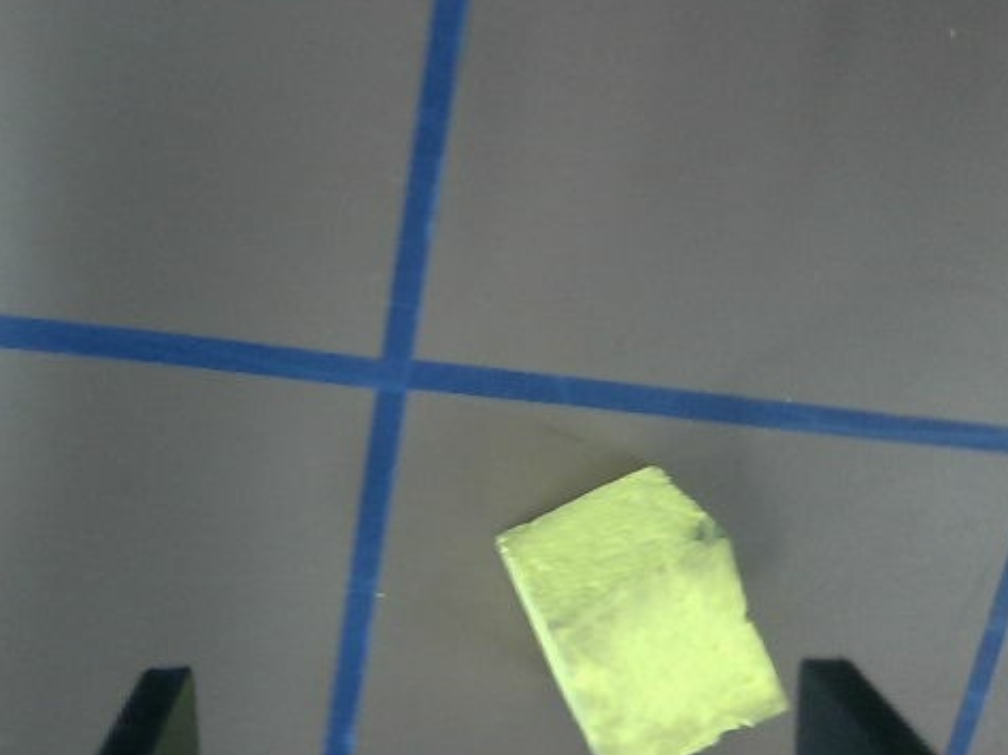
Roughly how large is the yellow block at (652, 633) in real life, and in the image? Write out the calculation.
True size ≈ 8.3 cm
Edge pixels: (588, 493), (705, 748)
Apparent size = √((705 - 588)² + (748 - 493)²) = 281 px
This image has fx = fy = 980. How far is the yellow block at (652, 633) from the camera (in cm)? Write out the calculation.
Depth = focal length × true size / apparent size = 980 × 8.3 / 281 = 28.9 cm
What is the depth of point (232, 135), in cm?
28.2
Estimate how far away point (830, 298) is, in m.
0.33
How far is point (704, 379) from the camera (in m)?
0.33
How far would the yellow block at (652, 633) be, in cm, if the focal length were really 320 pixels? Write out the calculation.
Depth = focal length × true size / apparent size = 320 × 8.3 / 281 = 9.5 cm
